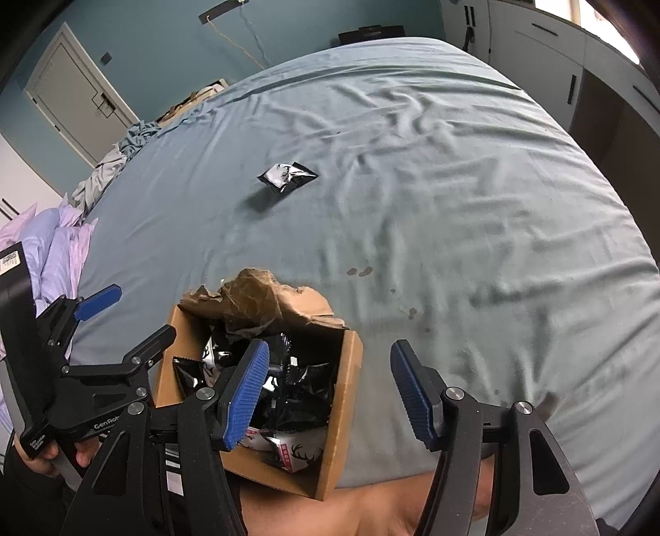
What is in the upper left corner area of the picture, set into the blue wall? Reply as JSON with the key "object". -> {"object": "door"}
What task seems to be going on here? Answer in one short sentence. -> Someone seems to be using hand-held grippers to move small shiny packets into or out of a box.
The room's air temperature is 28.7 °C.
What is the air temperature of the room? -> 28.7 °C
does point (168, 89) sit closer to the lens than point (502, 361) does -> nope
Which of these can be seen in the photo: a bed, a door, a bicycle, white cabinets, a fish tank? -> bed, door, white cabinets
